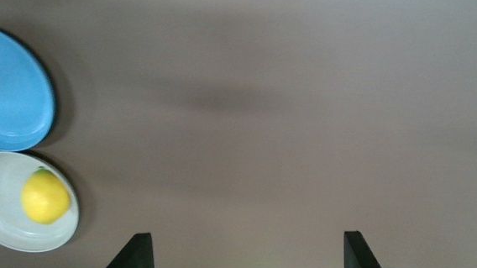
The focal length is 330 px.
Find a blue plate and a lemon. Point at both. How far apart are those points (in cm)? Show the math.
Blue plate: pixel (27, 95), depth: about 47.4 cm
Lemon: pixel (45, 200), depth: about 49.6 cm
Offset in the image plane: about 16.1 cm
Depth offset = 49.6 - 47.4 = 2.2 cm
Distance = sqrt(offset in the image plane^2 + depth offset^2) = sqrt(16.1^2 + 2.2^2) = 16.2 cm
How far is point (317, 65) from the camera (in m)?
0.436
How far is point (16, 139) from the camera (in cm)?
50.0
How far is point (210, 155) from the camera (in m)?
0.501
